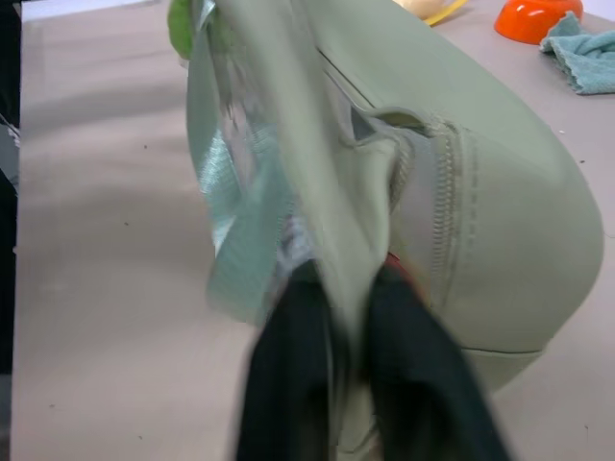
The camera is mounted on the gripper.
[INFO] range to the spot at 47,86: 17 inches.
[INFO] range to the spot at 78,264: 10 inches.
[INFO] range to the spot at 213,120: 8 inches.
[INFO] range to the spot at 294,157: 3 inches.
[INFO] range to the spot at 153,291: 9 inches.
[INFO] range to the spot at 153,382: 8 inches.
